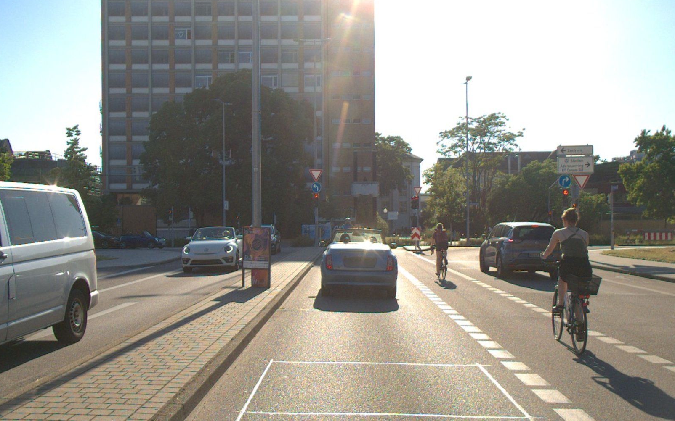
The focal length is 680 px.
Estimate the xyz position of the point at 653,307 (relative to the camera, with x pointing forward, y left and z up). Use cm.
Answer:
(1323, -614, -181)

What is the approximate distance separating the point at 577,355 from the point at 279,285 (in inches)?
318

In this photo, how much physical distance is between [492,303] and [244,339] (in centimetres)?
693

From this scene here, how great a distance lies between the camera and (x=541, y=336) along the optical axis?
955cm

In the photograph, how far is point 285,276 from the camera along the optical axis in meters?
17.7

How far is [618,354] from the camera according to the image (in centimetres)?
824

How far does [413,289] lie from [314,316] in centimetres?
532

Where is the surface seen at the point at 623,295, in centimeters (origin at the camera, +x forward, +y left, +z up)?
(1563, -657, -186)

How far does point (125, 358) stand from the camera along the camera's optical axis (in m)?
6.84

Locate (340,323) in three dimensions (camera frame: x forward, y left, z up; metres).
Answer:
(10.41, -0.05, -1.66)

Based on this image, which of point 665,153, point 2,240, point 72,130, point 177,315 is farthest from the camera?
point 665,153

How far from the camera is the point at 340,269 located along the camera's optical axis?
14.0m

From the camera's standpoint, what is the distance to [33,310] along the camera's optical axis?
24.5 feet

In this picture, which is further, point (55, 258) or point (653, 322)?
point (653, 322)

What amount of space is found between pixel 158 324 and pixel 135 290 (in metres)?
7.10

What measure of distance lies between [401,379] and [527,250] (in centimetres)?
1437

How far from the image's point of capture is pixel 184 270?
910 inches

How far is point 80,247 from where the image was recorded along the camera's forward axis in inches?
341

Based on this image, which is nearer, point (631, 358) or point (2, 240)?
point (2, 240)

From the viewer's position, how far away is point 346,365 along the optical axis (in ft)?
23.6

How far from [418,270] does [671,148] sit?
62193mm

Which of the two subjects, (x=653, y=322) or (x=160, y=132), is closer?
(x=653, y=322)

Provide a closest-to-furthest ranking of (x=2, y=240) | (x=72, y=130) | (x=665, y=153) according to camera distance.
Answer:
(x=2, y=240) < (x=72, y=130) < (x=665, y=153)
